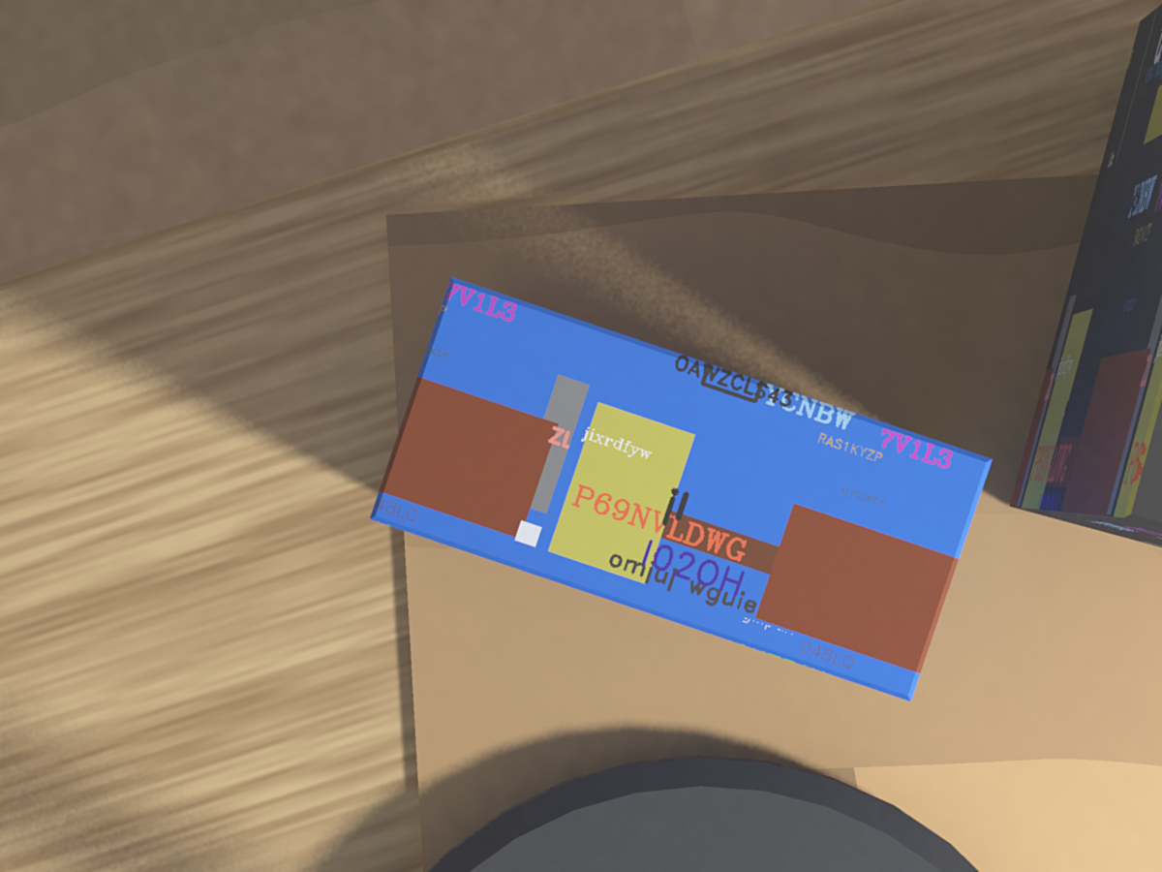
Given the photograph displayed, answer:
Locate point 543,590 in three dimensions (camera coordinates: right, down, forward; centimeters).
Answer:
(-0.7, 3.0, 84.8)

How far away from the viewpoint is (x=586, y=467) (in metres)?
0.686

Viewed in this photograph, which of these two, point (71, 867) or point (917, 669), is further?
point (71, 867)

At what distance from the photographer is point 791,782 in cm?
83.2

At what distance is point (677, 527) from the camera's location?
68.5 cm

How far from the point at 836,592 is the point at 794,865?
155 mm

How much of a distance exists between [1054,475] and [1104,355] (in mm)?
36

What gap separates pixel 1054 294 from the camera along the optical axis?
2.782 feet

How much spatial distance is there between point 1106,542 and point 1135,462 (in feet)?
0.580

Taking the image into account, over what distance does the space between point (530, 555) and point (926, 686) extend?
7.13 inches

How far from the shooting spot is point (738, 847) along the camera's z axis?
829mm

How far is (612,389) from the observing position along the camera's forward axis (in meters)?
0.686

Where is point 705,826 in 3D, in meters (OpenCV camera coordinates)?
(0.024, 0.075, 0.829)

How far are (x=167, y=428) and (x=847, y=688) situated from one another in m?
0.143

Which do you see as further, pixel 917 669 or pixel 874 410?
pixel 874 410

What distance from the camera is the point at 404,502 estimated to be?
685 mm

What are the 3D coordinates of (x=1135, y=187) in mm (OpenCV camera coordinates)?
(99, -44, 776)

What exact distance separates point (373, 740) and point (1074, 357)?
159 millimetres

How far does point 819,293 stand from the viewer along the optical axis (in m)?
0.848

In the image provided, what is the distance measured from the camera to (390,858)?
85.0 centimetres
